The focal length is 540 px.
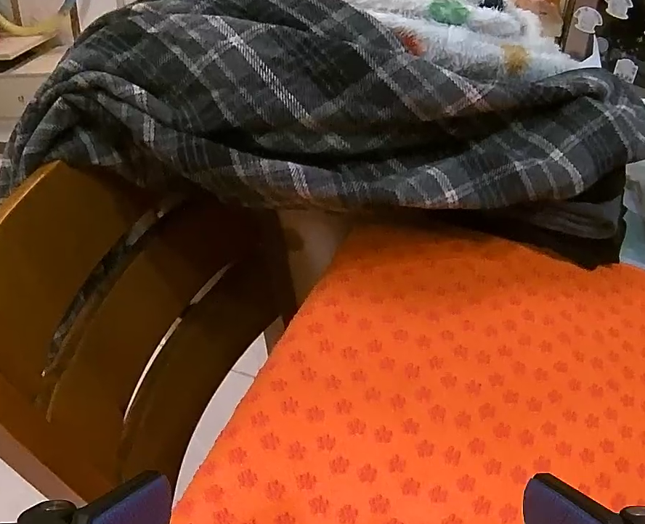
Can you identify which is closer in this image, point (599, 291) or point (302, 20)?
point (302, 20)

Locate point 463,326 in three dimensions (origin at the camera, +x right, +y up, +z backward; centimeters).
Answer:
(10.6, -4.7, -39.6)

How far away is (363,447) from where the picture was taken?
0.315 metres

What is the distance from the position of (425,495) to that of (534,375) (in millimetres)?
129

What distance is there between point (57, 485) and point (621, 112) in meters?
0.499

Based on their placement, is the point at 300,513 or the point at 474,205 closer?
the point at 300,513

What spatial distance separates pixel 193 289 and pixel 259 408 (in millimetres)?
226

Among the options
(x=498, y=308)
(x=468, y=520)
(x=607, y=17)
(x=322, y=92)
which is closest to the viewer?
(x=468, y=520)

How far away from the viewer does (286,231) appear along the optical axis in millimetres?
600

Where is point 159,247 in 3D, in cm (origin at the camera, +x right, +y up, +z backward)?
(-14.8, 1.5, -48.0)

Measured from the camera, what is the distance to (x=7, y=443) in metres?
0.267

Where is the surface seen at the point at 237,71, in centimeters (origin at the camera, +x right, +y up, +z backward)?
(-5.7, 12.9, -34.7)

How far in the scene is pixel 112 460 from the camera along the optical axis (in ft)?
1.234

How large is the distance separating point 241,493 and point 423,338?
172 millimetres

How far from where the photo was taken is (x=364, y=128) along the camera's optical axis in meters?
0.368

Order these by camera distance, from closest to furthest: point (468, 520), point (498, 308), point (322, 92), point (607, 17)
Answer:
point (468, 520) → point (322, 92) → point (498, 308) → point (607, 17)

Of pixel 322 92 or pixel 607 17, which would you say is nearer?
pixel 322 92

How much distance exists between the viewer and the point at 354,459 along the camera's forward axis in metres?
0.308

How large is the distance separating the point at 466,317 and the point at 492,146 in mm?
132

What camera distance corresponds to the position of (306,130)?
365 mm

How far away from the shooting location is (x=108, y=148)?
0.380 meters

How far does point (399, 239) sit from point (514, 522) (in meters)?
0.263

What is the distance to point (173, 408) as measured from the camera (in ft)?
1.636
